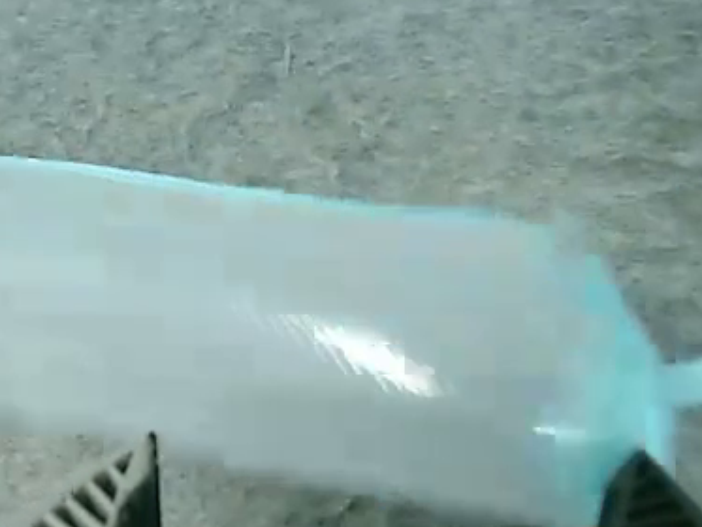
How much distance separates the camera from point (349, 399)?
~5.9 in
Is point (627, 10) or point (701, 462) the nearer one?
point (701, 462)
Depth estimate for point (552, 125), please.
~9.6 in
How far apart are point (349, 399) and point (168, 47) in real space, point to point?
~6.7 in
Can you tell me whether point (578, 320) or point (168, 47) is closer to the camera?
point (578, 320)
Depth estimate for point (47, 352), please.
~6.5 in
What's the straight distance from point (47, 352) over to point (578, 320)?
~4.0 in
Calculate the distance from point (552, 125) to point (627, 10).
~1.8 in
